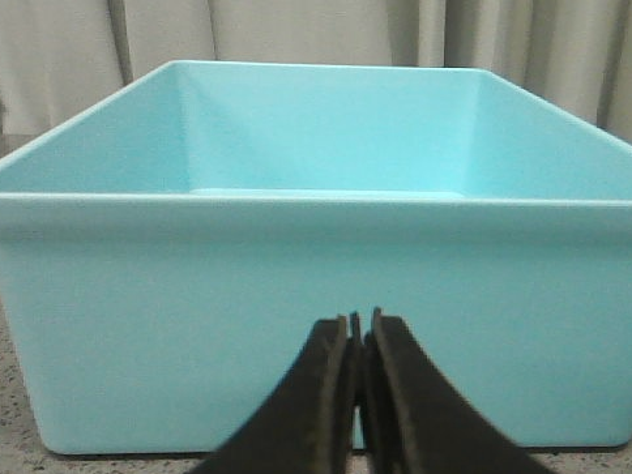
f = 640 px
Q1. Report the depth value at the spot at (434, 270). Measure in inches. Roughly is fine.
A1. 8in

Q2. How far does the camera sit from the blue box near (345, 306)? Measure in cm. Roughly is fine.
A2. 21cm

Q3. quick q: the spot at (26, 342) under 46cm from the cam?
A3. Yep

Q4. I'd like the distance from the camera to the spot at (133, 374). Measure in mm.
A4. 221mm

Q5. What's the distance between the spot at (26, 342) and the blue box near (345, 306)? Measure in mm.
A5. 103mm

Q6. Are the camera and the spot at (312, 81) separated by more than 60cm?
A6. Nope

